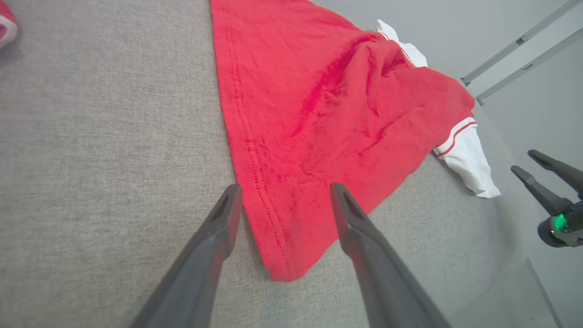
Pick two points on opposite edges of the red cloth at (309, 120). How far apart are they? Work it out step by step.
Actual size ≈ 22.5 cm
Edges: (213, 17), (382, 199)
Apparent size = √((382 − 213)² + (199 − 17)²) = 248 px
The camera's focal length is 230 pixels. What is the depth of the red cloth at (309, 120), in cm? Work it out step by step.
Depth = focal length × actual size / apparent size = 230 × 22.5 / 248 = 20.9 cm
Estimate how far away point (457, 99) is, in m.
0.299
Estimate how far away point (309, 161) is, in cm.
17.7
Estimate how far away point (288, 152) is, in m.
0.173
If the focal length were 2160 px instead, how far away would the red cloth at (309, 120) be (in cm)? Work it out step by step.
Depth = focal length × actual size / apparent size = 2160 × 22.5 / 248 = 196.0 cm
